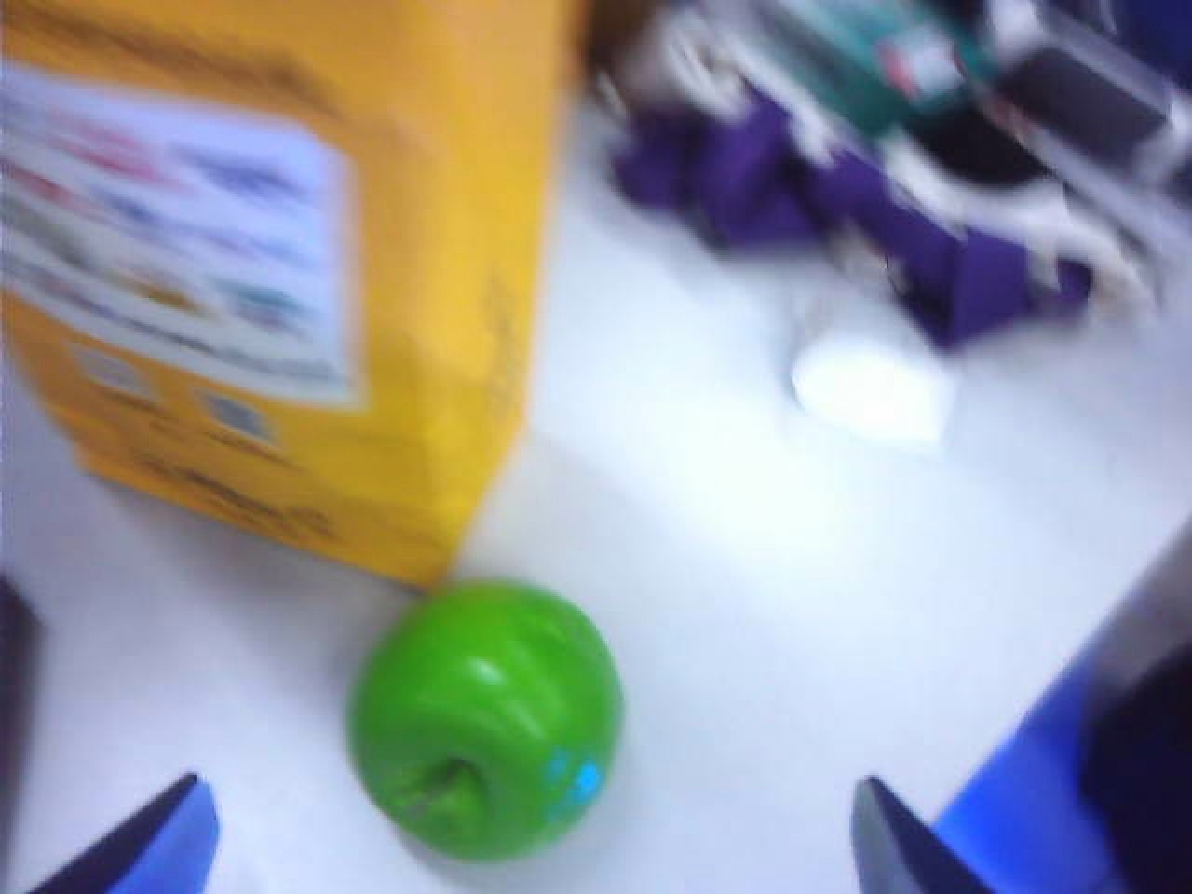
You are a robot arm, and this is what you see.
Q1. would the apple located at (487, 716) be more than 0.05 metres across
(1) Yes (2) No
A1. (1) Yes

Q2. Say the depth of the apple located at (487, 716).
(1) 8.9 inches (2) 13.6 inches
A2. (1) 8.9 inches

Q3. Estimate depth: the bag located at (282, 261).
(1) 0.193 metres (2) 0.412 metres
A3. (1) 0.193 metres

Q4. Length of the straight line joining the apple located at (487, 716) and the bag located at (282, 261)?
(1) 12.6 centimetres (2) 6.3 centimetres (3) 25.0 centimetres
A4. (1) 12.6 centimetres

